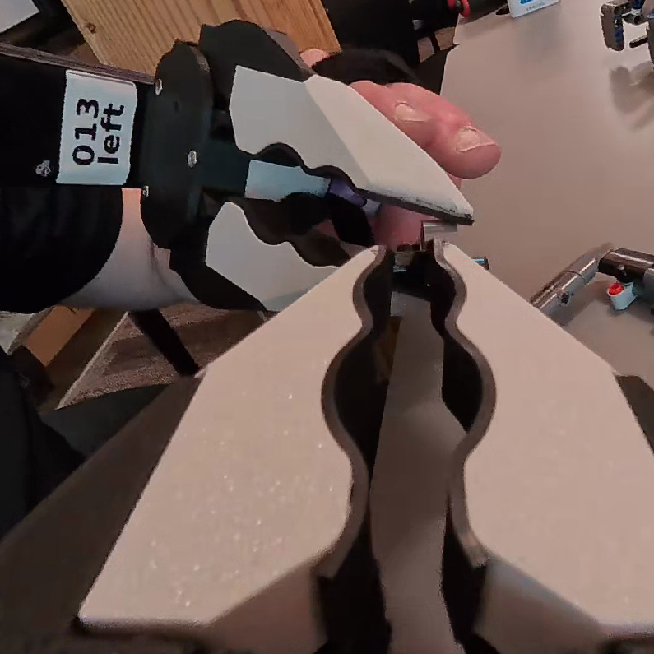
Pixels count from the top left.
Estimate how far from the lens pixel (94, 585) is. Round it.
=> 0.07 m.
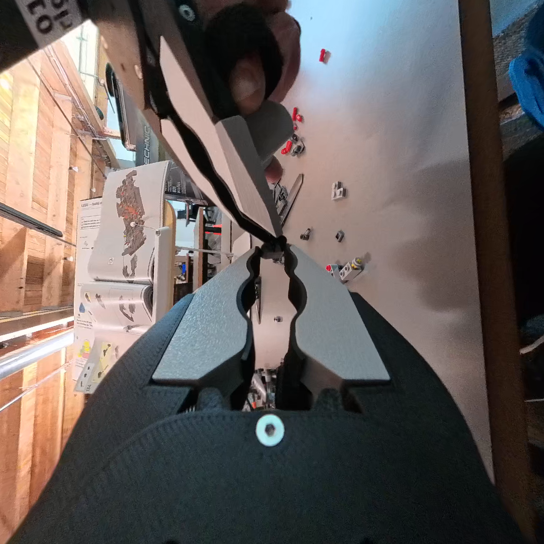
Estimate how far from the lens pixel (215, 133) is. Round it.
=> 0.11 m.
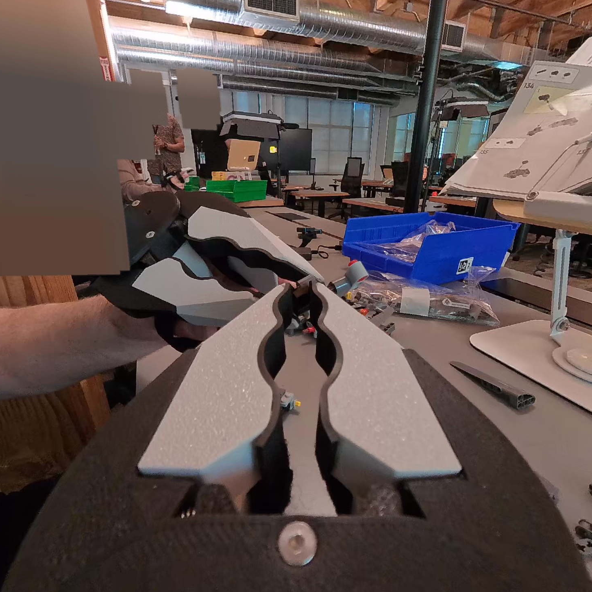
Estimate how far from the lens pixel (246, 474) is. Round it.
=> 0.07 m.
